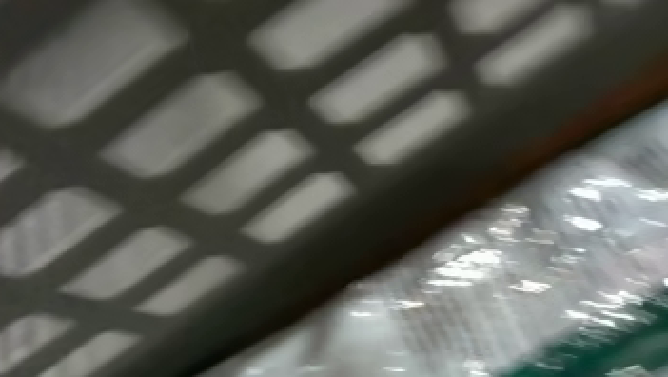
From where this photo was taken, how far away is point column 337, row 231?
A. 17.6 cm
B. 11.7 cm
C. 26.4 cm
A
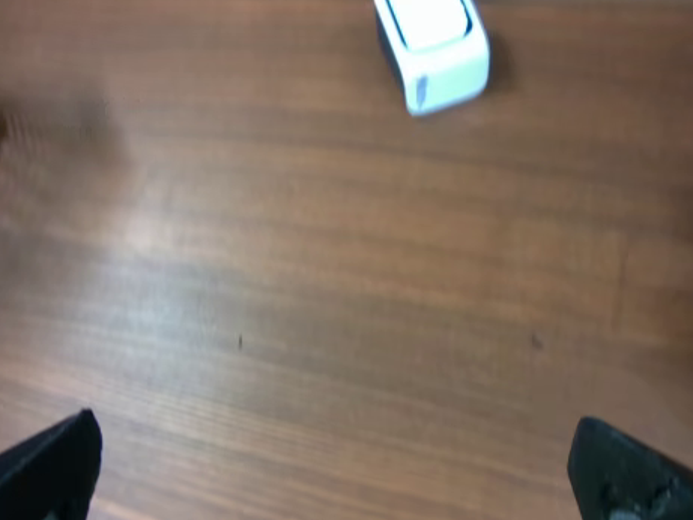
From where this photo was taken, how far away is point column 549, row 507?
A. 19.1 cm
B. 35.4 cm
B
